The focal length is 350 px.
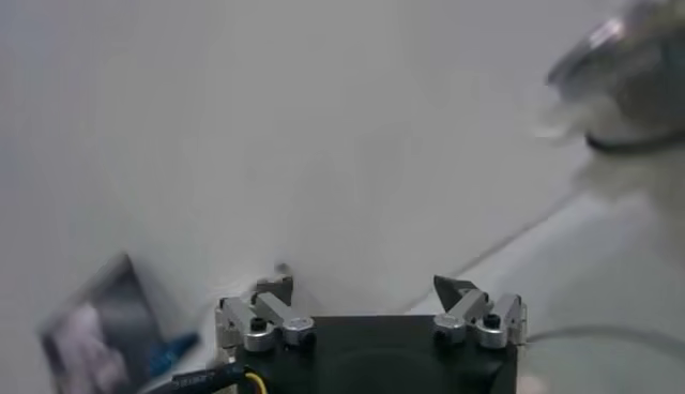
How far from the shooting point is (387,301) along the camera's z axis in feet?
2.283

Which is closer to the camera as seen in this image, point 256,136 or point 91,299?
point 256,136

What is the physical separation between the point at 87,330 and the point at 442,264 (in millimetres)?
782

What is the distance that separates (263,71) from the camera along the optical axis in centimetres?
66.0

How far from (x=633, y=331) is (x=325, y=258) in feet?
1.617

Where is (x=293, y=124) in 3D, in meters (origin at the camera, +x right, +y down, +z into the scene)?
(-0.099, -0.143, 0.668)

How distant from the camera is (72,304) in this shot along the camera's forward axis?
0.844m

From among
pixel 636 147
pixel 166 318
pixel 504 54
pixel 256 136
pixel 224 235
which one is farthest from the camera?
pixel 166 318

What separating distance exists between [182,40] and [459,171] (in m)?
0.584

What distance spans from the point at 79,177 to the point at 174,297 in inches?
13.45

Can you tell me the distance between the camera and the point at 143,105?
2.352 feet

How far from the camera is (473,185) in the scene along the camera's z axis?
2.063 ft

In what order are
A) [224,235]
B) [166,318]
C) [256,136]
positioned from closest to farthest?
[256,136], [224,235], [166,318]

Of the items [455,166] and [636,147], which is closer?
[636,147]

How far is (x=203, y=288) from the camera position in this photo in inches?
30.29

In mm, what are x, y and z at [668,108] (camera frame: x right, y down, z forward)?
(202, -57, 218)

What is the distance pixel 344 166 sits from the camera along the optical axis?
2.181ft

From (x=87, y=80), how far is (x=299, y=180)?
499 millimetres

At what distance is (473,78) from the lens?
0.595 m

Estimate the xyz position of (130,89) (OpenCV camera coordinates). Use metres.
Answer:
(-0.443, -0.228, 0.716)

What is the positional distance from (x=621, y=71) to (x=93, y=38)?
0.878 metres

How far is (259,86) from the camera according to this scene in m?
0.666

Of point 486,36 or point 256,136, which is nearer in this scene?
point 486,36
